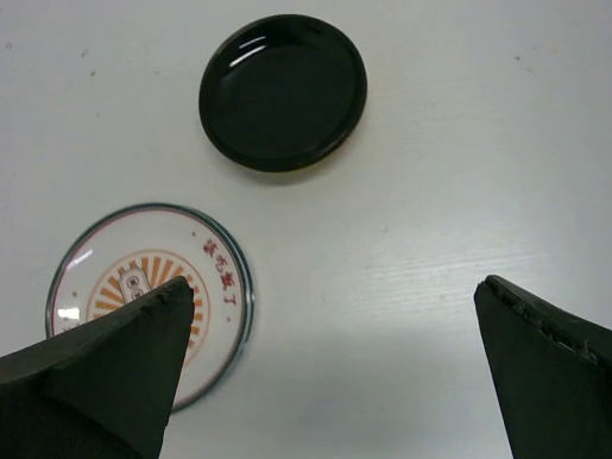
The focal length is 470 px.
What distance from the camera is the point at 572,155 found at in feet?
1.259

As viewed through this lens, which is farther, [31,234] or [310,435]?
[31,234]

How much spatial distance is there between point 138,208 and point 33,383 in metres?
0.359

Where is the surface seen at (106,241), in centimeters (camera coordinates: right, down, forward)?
(-17.4, 1.1, 42.1)

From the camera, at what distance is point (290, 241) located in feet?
1.360

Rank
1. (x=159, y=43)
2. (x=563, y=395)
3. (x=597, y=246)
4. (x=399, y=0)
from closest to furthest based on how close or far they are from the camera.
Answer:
(x=563, y=395), (x=597, y=246), (x=399, y=0), (x=159, y=43)

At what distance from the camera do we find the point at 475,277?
1.252ft

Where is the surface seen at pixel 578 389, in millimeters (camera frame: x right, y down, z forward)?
(50, 30, 83)

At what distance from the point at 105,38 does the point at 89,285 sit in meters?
0.255

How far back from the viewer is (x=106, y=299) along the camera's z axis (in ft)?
1.373

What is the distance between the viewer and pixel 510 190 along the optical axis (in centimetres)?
38.8

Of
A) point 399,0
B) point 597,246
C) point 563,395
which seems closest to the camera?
point 563,395

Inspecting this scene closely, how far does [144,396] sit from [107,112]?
0.419 meters

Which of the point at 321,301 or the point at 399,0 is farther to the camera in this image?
the point at 399,0

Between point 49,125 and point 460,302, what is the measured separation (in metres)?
0.430

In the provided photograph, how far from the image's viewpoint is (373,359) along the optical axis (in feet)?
1.264

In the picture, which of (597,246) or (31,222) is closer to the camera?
(597,246)

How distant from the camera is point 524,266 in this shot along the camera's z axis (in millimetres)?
376

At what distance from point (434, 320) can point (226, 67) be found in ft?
0.952

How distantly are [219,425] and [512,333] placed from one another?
0.338 meters

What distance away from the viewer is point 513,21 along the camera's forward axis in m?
0.413

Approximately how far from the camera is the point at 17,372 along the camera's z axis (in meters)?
0.079

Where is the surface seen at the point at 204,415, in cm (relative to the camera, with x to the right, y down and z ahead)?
(-8.4, 15.6, 40.2)
